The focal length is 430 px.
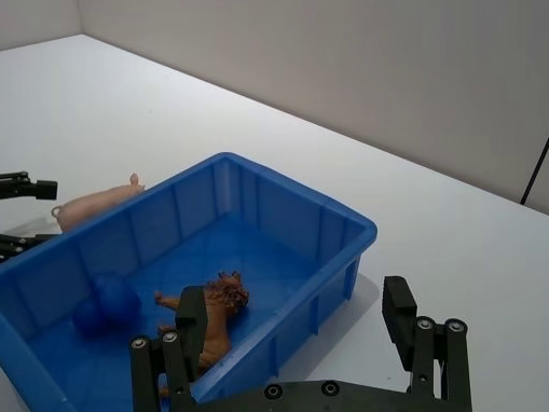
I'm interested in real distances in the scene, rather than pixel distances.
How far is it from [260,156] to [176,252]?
204 mm

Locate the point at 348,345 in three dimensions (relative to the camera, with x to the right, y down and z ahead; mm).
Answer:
(58, 109, 335)

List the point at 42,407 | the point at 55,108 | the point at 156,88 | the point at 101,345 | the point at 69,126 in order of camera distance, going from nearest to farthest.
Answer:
the point at 42,407 → the point at 101,345 → the point at 69,126 → the point at 55,108 → the point at 156,88

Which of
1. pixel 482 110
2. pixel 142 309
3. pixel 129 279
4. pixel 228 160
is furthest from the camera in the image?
pixel 482 110

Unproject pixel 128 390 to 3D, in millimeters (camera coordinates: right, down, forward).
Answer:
(-101, 129, 302)

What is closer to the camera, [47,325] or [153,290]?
[47,325]

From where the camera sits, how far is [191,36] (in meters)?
0.739

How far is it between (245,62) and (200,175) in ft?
1.146

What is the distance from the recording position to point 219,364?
0.791 ft

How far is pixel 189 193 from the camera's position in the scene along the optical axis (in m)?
0.404

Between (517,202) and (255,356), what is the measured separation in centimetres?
39.8

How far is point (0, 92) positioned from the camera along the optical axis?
2.330 feet

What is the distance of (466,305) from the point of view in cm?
36.9

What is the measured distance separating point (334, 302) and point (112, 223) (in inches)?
7.60

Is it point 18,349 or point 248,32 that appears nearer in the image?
point 18,349

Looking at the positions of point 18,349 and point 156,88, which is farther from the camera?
point 156,88

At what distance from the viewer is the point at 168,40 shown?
78.8cm

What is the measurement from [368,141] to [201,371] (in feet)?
1.337

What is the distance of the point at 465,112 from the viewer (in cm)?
49.0

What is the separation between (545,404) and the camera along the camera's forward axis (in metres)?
0.300

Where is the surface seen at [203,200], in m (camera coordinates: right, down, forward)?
(-0.070, -0.006, 0.422)

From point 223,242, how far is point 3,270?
0.187 meters

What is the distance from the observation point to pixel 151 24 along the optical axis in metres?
0.799
